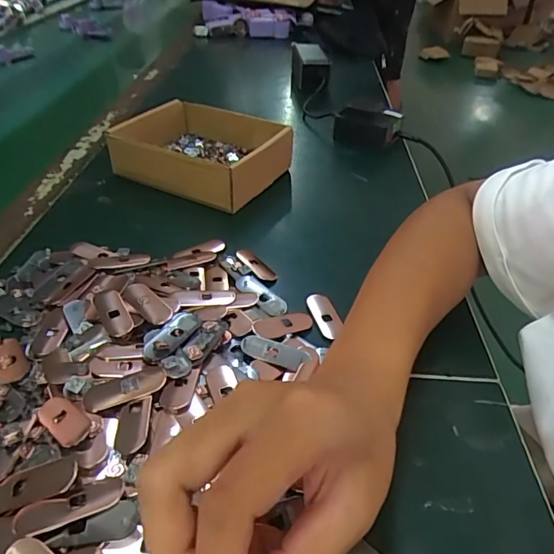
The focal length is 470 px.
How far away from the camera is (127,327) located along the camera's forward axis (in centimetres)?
32.6

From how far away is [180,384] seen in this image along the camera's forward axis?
0.939 ft

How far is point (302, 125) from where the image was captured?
692 millimetres

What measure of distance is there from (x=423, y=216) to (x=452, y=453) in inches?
7.01

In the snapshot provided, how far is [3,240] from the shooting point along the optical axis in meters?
0.434

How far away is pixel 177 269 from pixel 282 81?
0.949 metres

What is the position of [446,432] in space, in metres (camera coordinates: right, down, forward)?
(0.104, 0.095, 0.287)

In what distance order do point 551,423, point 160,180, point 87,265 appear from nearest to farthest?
point 551,423, point 87,265, point 160,180

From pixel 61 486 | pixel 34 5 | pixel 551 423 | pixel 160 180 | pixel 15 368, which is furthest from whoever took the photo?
pixel 34 5

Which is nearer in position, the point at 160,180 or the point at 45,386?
the point at 45,386

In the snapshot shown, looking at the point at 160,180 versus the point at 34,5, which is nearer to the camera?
the point at 160,180

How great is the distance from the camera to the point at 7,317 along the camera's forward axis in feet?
1.147

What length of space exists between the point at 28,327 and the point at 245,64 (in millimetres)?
960

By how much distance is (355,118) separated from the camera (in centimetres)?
62.4

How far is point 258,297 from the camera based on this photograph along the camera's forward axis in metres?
0.372

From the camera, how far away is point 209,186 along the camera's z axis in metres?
0.474

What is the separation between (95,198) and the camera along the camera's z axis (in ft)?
1.626

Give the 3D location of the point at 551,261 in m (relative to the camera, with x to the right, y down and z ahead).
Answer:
(0.174, -0.010, 0.297)

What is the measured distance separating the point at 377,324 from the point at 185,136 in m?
0.418

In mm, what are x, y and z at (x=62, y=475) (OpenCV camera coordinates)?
(-110, 102, 242)

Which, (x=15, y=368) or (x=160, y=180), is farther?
(x=160, y=180)

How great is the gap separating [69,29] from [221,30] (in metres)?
0.363

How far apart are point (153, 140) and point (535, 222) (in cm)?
42.9
